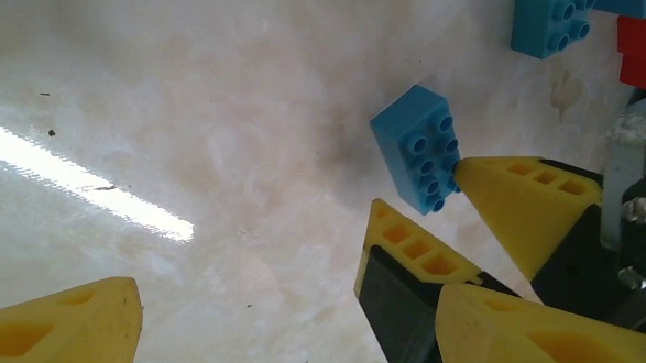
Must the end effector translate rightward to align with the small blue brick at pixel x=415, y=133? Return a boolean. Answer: True
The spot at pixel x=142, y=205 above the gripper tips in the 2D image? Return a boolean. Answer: True.
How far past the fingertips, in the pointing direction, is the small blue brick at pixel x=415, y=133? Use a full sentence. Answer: The approach depth from the fingertips to the small blue brick at pixel x=415, y=133 is about 10.9 cm.
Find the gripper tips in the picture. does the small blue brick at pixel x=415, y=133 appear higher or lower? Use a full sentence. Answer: The small blue brick at pixel x=415, y=133 is higher in the picture.
